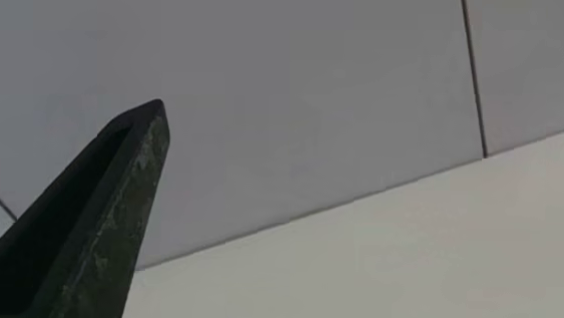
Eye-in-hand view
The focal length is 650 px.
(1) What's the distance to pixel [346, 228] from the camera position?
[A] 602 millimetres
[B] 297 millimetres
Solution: [A] 602 millimetres
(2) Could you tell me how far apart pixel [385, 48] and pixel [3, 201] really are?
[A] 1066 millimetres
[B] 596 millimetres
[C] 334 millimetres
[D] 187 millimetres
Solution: [C] 334 millimetres
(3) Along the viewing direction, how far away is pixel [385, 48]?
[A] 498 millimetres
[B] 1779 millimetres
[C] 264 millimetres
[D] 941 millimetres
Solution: [A] 498 millimetres
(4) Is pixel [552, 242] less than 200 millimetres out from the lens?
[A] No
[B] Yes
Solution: [A] No
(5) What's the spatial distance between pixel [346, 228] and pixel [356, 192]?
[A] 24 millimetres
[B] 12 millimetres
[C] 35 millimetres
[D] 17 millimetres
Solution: [C] 35 millimetres
